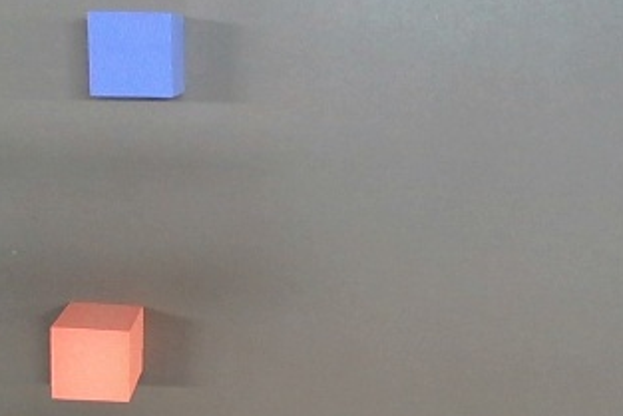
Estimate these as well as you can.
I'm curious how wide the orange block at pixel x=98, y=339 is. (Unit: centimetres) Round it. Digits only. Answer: 7
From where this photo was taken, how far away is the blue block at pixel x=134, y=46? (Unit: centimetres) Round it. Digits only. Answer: 55
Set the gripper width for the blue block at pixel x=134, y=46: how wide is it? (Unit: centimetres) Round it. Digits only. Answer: 6
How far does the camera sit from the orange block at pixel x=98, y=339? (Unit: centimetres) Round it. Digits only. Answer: 60
